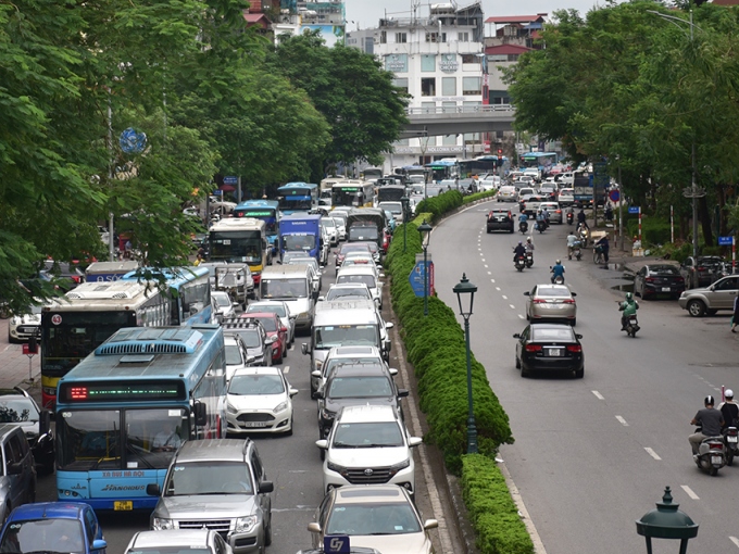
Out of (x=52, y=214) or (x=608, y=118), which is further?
(x=608, y=118)

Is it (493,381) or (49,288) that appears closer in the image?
(49,288)

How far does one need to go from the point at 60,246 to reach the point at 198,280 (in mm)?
11549

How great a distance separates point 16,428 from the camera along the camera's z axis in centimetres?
2335

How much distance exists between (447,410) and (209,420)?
4391 mm

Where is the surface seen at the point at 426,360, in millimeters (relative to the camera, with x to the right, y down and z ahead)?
(1347, 1967, 32868)

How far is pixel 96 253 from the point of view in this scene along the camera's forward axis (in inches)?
1274

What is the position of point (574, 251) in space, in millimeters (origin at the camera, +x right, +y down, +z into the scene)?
(11322, -1419, 76905)

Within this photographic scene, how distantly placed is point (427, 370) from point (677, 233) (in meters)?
47.4

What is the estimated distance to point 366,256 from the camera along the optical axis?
60181mm

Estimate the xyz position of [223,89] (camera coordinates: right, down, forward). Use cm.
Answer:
(-297, -381, 2791)

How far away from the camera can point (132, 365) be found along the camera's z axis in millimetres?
23297

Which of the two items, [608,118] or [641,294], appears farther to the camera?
[608,118]

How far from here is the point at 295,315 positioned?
47.6 m

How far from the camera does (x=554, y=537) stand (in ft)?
70.0

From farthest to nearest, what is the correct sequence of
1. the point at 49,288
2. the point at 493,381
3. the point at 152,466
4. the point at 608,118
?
the point at 608,118 > the point at 493,381 > the point at 49,288 > the point at 152,466

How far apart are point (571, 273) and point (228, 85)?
143 ft

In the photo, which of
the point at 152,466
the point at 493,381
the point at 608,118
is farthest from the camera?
the point at 608,118

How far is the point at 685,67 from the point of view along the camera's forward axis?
1847 inches

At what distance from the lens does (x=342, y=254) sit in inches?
2531

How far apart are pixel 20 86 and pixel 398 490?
8738mm

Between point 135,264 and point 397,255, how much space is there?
21.5 meters

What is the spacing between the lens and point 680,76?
1899 inches
